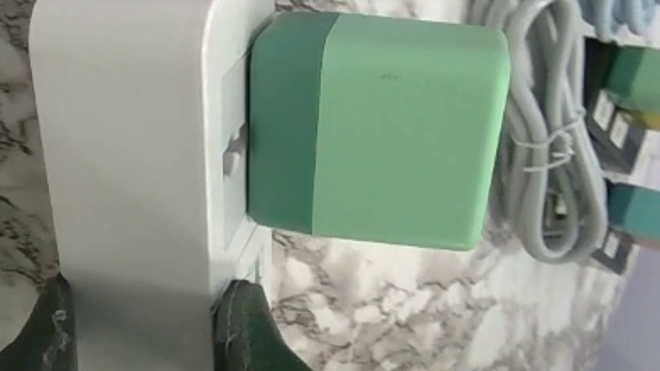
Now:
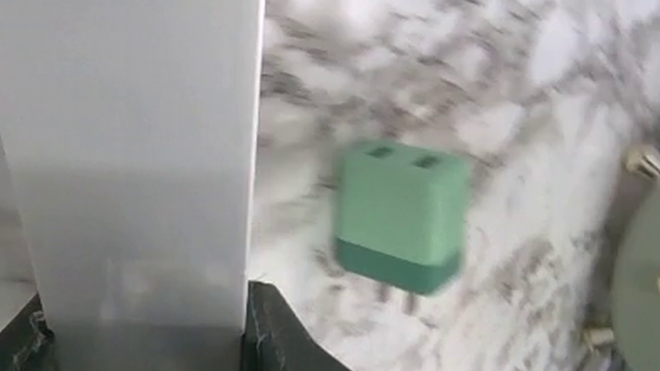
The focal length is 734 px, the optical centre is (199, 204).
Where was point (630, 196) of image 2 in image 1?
out of view
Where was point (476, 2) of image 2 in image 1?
[444, 288]
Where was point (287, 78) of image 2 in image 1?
[307, 314]
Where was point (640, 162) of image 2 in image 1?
out of view
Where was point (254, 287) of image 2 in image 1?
on the gripper
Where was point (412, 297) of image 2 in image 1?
out of view
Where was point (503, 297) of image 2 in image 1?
out of view
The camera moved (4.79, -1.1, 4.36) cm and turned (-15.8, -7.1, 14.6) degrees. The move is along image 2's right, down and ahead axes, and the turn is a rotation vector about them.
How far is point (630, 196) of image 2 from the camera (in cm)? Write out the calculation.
Same point in image 1: out of view, so can't triangulate
Depth by eye ≈ 57.8 cm
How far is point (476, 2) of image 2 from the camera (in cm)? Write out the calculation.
Same point in image 1: (444, 288)
Lens distortion: small
Corrected for the turn = (444, 288) rotated by (15.8, 7.1, -14.6) degrees = (543, 3)
Shift in x = 543 - 476 = 67 px
Pixels from centre = 543 - 199 = 344 px
Depth = (focal length * move right - pixels from centre * move ahead) / shift = (734 * 4.79 - 344 * 4.36) / 67 = (3515.86 - 1499.84) / 67 = 2016.02 / 67 = 30.1 cm
